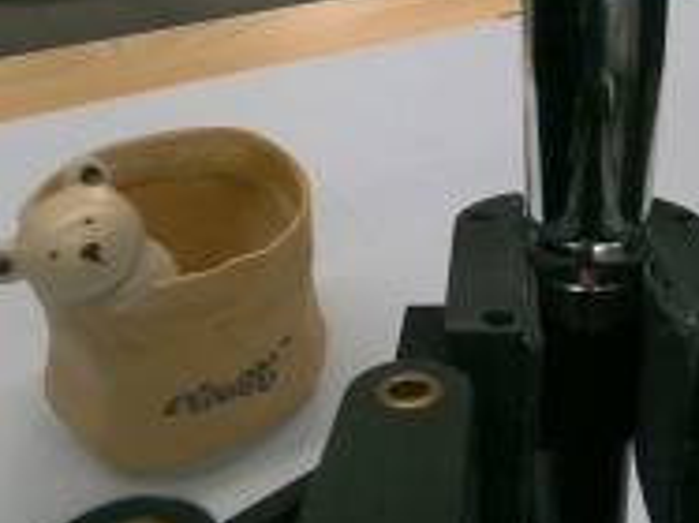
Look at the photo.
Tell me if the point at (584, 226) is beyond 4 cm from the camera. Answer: Yes
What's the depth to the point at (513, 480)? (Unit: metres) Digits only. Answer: 0.079
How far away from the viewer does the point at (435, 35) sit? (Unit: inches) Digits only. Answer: 17.9
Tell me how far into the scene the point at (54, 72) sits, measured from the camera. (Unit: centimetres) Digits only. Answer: 46.5
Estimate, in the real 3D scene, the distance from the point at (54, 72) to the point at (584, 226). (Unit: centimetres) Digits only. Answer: 43.1
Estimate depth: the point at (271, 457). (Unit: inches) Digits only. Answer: 10.5
